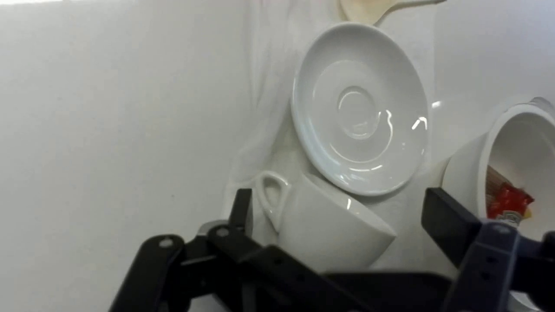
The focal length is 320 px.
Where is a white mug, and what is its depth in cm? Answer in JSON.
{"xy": [334, 234], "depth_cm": 17.2}
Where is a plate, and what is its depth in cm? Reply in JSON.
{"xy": [359, 105], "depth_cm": 22.5}
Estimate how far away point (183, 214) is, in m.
0.176
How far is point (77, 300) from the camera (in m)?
0.152
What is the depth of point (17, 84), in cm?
14.8
